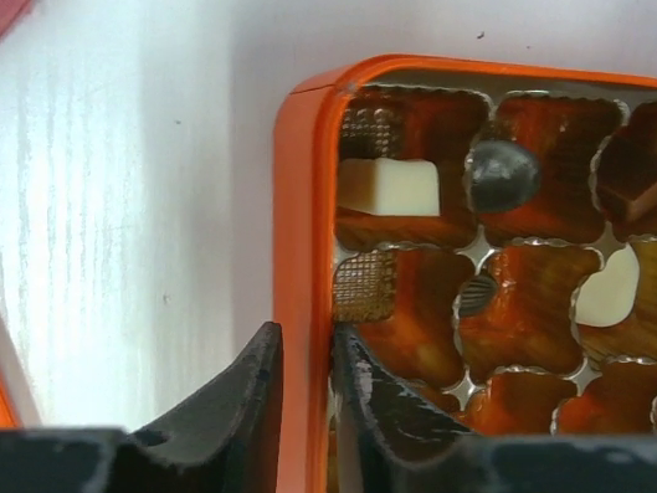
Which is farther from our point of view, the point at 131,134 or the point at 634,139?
the point at 634,139

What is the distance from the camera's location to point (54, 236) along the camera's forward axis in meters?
0.17

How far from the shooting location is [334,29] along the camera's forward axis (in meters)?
0.17

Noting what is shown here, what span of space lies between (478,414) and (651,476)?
0.559 ft

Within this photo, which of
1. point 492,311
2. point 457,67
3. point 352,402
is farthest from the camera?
point 492,311

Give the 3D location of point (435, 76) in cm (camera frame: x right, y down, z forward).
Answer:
(2.7, -4.3, 13.7)

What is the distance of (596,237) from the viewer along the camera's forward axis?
0.19 metres

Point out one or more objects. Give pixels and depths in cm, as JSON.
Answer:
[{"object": "brown block", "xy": [636, 176], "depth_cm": 18.0}, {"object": "white block", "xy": [388, 186], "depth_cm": 15.2}]

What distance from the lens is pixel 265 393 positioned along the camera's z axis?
0.10 meters

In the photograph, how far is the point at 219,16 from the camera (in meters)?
0.16

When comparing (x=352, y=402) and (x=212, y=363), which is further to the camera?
(x=212, y=363)

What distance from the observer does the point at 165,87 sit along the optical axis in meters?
0.16

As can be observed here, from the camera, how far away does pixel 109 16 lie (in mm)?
156

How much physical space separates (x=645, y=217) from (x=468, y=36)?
89 mm

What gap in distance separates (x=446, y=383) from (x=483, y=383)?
0.65 inches

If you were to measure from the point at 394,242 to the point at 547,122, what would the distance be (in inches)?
2.56

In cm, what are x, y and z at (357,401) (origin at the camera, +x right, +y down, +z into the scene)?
(0.5, 2.6, 8.9)

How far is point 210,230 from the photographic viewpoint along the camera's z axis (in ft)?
0.58
